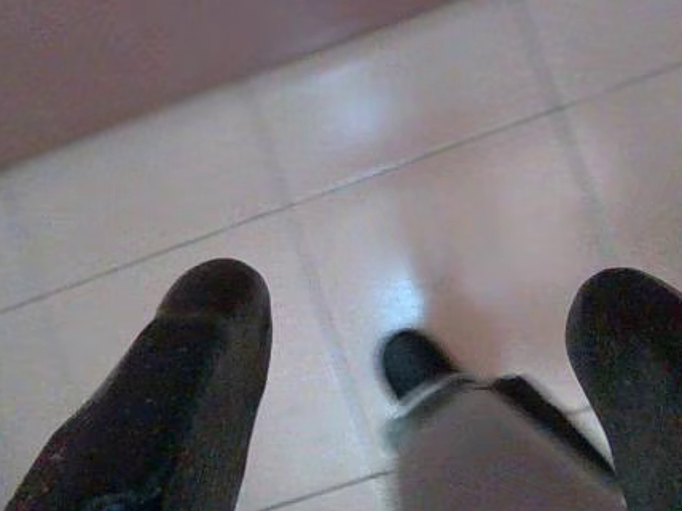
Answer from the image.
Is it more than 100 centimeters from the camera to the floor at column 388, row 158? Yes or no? no
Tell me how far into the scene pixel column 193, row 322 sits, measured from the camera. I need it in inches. I'd estimate 3.1 inches.
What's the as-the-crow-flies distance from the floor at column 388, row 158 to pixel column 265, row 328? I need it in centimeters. ~54.7 centimeters
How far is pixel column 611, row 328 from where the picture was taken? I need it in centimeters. I'd estimate 8.9 centimeters.
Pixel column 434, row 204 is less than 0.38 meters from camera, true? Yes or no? no
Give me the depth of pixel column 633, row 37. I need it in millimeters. It's 604 millimeters away.
